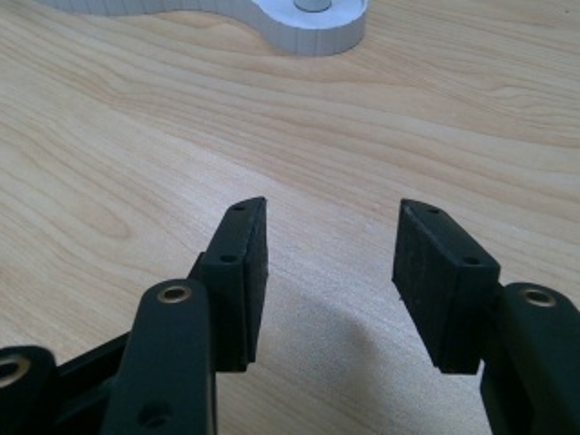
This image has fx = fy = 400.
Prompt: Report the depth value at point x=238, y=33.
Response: 21.2 cm

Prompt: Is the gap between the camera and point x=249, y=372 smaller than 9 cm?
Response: no

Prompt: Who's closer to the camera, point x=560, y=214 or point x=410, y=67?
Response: point x=560, y=214

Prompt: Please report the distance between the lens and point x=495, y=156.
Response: 16.5 cm

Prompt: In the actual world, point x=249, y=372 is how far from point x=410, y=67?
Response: 16.4 cm

